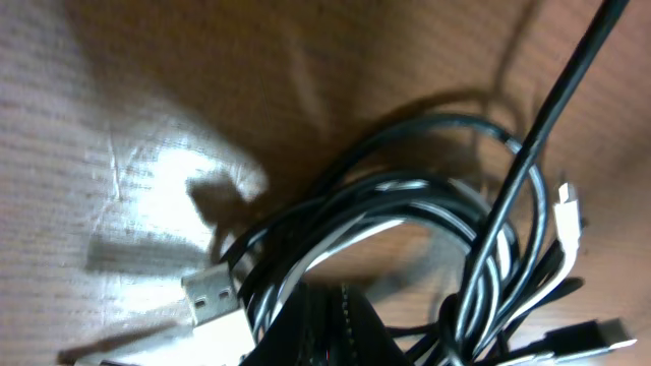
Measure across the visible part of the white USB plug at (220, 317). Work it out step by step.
Real span ~ 1.3 cm
Endpoints: (194, 325), (245, 310)
Span in the image = sqrt((245 - 194)**2 + (325 - 310)**2) = 53 px
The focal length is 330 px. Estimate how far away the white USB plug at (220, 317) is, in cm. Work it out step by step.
Depth = focal length * real span / span in the image = 330 * 1.3 / 53 = 8.1 cm
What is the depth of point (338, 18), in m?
0.075
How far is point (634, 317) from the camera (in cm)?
34.0
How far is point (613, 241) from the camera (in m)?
0.205
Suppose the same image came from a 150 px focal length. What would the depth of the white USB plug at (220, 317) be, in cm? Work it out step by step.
Depth = focal length * real span / span in the image = 150 * 1.3 / 53 = 3.7 cm
